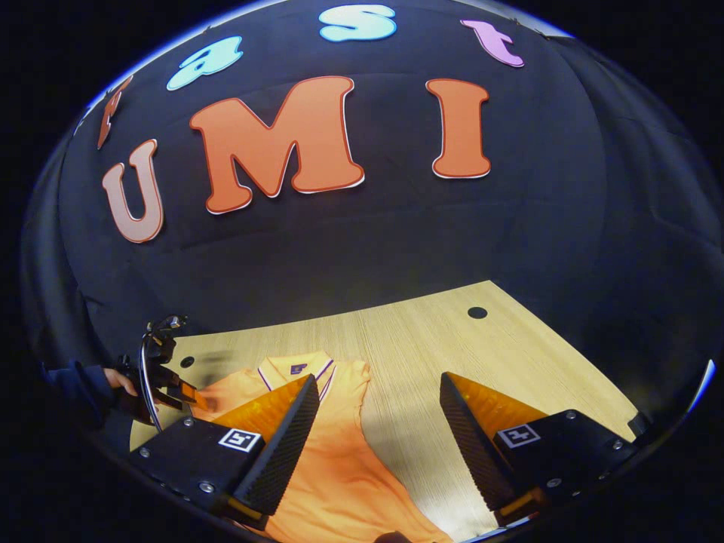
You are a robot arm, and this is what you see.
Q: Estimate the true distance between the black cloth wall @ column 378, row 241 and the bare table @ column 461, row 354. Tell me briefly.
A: Just about 0.339m.
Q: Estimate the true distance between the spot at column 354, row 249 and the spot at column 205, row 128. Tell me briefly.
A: Just about 0.506m.
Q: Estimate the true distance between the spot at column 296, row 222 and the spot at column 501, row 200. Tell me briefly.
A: Just about 0.518m.
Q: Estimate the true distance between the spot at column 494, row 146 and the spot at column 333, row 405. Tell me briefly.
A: Just about 0.723m.
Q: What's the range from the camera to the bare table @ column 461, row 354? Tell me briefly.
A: Roughly 0.433m from the viewpoint.
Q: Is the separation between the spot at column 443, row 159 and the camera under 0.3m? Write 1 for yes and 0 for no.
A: 0
